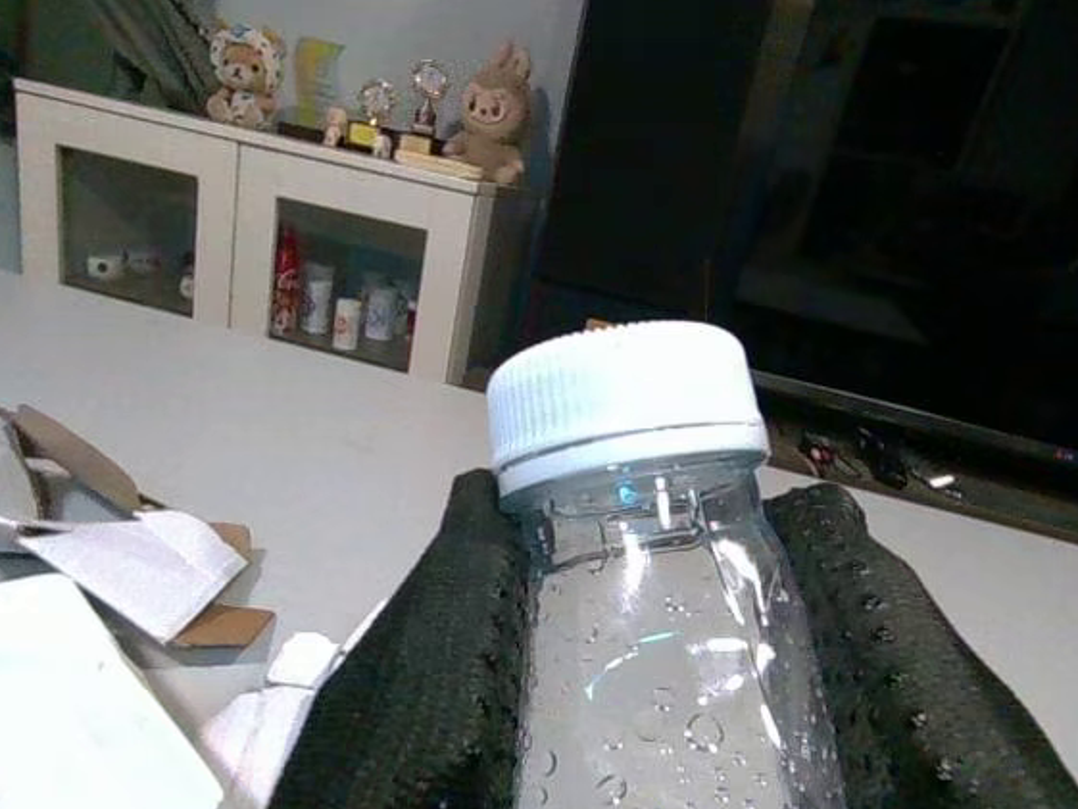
[request] Width of the white cap please. In mm, please. Tell me briefly.
[reply] The width across the white cap works out to 14 mm.
[request] Along its longest axis, how long is the white cap in mm? Tell me briefly.
[reply] The length of the white cap is about 30 mm.
